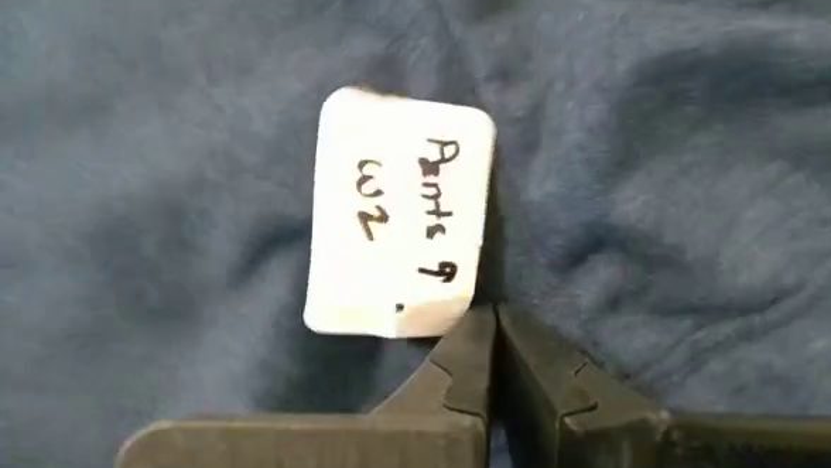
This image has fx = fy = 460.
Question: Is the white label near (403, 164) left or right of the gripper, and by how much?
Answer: left 20 mm

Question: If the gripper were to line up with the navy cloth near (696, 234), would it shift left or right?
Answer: right

